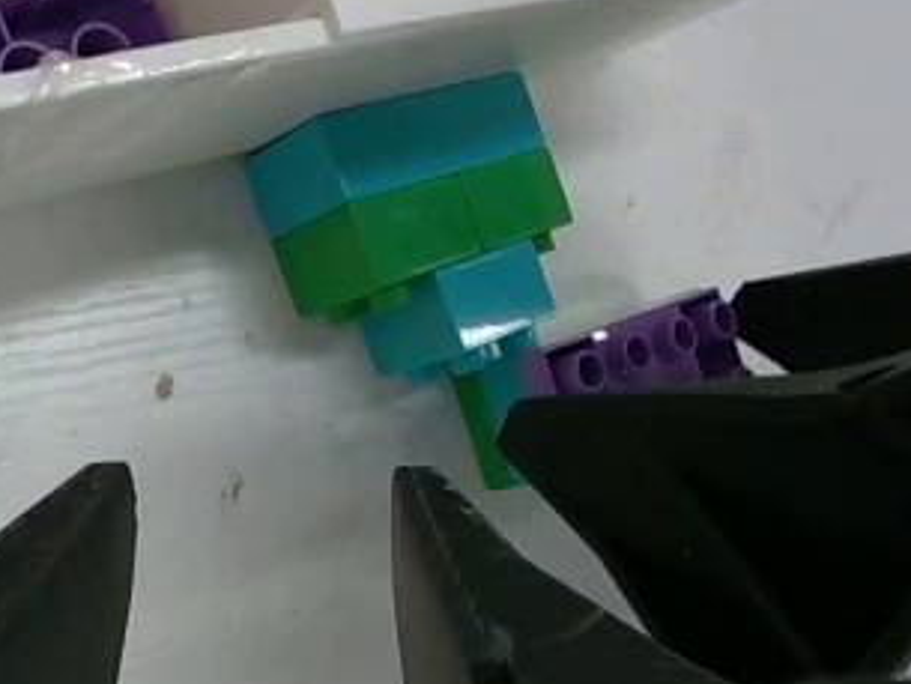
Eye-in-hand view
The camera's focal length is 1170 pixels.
Getting the green brick at column 347, row 264 to the purple lego at column 94, row 16 means moving it which way on screen, right or left?
left
In this gripper camera view, is the green brick at column 347, row 264 narrow enough to fit between fingers that open to 0.012 m?
No
If the robot picked up the green brick at column 347, row 264, which way would it have to carry it in the image to reach the purple lego at column 94, row 16, down or up?
up
